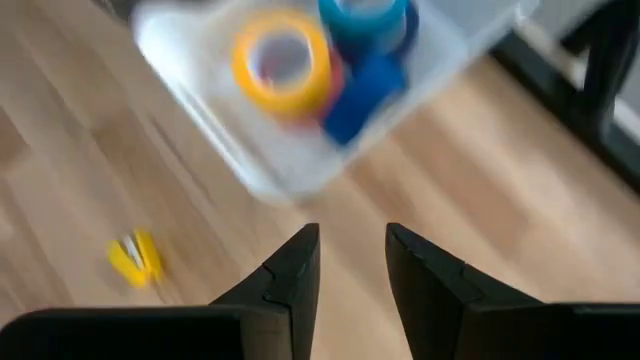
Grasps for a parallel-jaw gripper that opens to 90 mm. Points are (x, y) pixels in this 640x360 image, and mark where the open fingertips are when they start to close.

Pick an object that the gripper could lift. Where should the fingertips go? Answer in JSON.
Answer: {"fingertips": [[117, 276], [171, 244]]}

